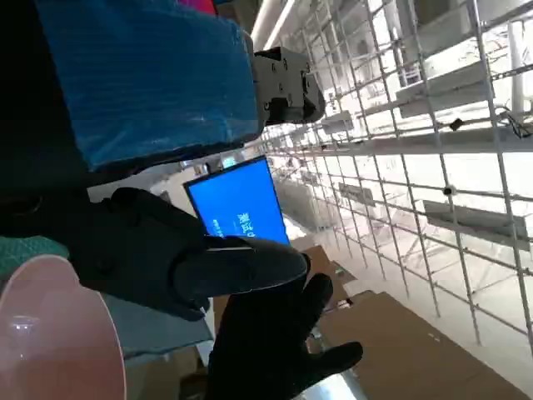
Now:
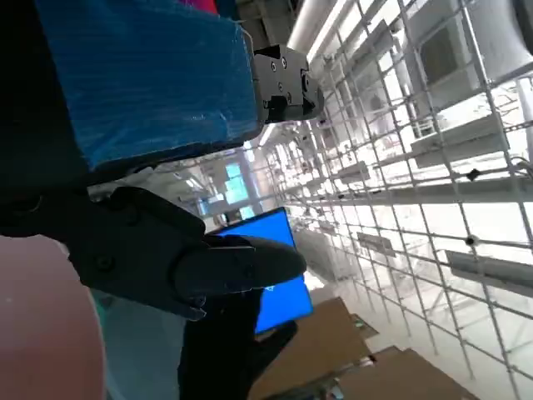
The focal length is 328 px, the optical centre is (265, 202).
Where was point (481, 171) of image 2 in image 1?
[465, 121]
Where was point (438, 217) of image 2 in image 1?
[419, 168]
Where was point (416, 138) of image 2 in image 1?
[402, 87]
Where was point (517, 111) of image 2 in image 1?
[506, 58]
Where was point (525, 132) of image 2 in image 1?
[511, 80]
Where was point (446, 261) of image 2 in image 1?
[423, 210]
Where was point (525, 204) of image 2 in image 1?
[504, 155]
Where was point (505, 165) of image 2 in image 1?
[488, 115]
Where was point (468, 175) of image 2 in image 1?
[451, 125]
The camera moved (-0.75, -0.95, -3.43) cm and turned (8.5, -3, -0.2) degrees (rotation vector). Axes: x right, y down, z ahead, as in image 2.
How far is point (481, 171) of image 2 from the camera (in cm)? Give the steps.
In image 1: (465, 121)
Lens distortion: small
With the camera's turn undone = (465, 121) rotated by (-8.5, 3, 0.2) degrees = (484, 170)
Parallax in x = 484 - 481 = 3 px, too small to triangulate
Estimated depth: about 275.9 cm
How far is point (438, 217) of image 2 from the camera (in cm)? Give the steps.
In image 1: (419, 168)
Lens distortion: small
With the camera's turn undone = (419, 168) rotated by (-8.5, 3, 0.2) degrees = (440, 217)
Parallax in x = 440 - 438 = 2 px, too small to triangulate
Estimated depth: about 353.9 cm
